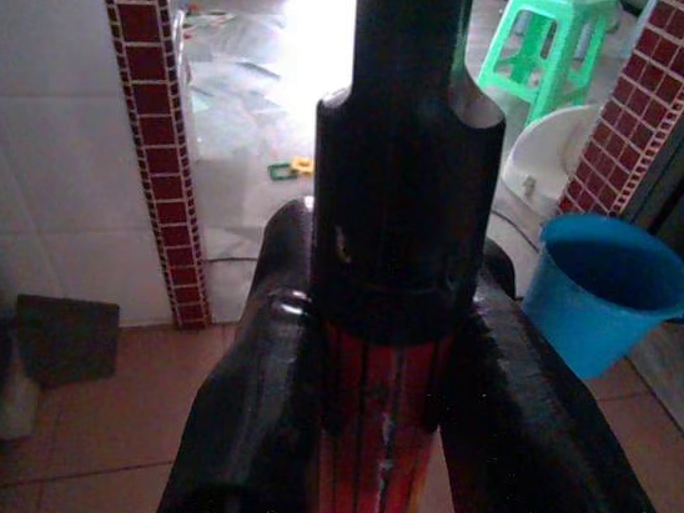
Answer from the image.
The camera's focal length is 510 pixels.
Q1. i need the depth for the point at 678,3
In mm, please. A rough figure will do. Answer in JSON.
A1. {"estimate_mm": 911}

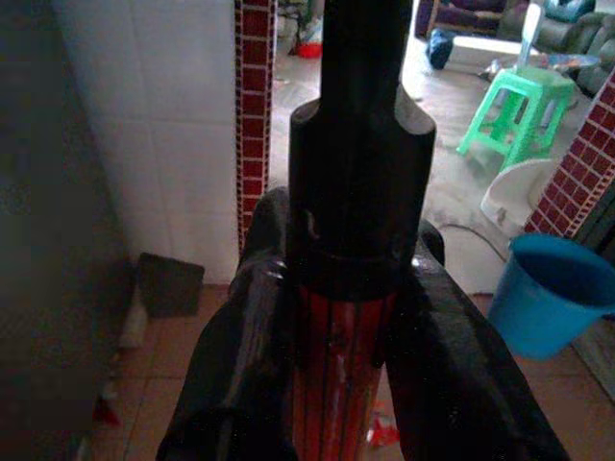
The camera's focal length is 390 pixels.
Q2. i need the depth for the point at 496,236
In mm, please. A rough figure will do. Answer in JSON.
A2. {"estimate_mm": 1403}

